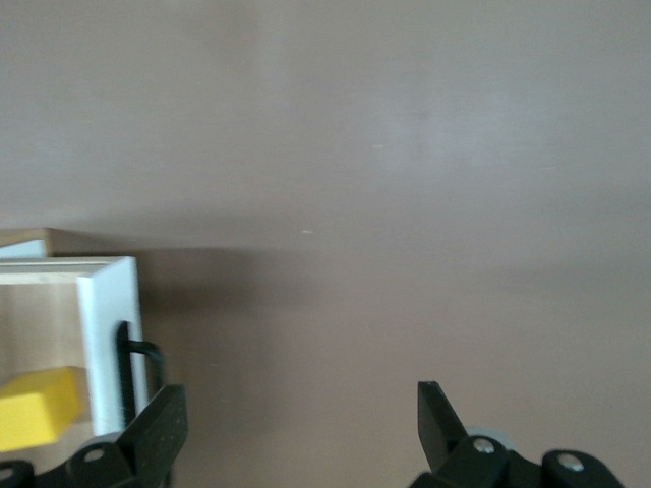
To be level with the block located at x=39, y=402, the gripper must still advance 188mm.
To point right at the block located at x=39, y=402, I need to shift 255mm to the left and 107mm down.
